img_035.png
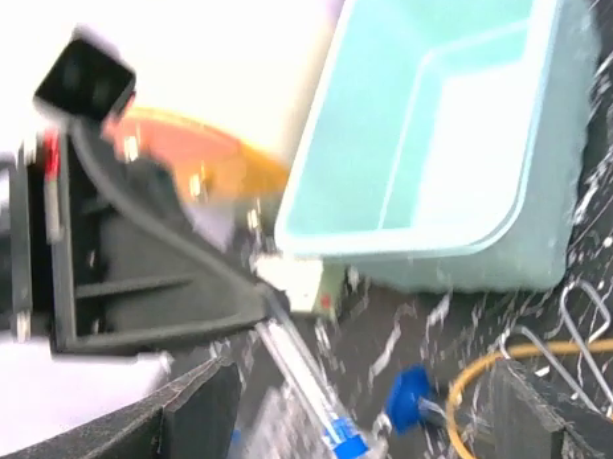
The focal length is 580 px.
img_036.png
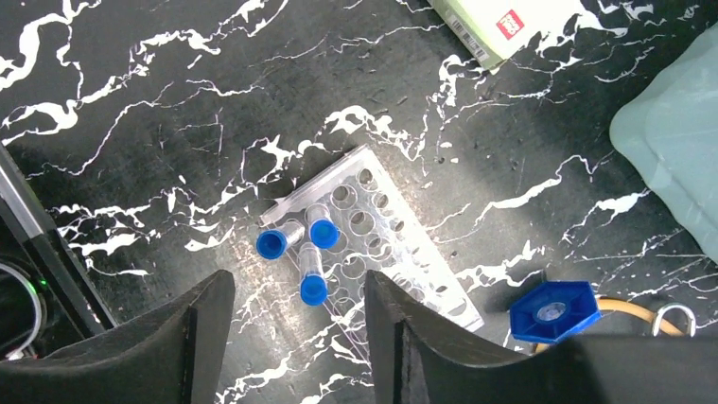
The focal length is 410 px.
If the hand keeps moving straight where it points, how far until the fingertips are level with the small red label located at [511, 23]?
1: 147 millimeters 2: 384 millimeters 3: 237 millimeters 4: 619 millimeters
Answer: 1
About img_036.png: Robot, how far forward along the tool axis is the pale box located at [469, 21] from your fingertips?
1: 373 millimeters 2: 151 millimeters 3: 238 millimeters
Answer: 2
